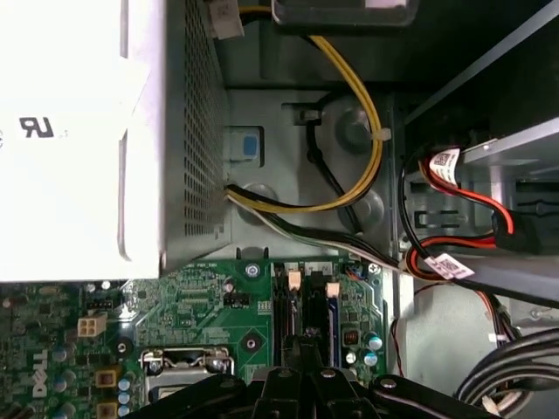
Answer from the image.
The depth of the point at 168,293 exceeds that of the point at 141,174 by 14 cm.
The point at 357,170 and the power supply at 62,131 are 18 cm apart.
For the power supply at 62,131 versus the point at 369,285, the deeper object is the point at 369,285.
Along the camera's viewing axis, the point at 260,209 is 19 cm out.
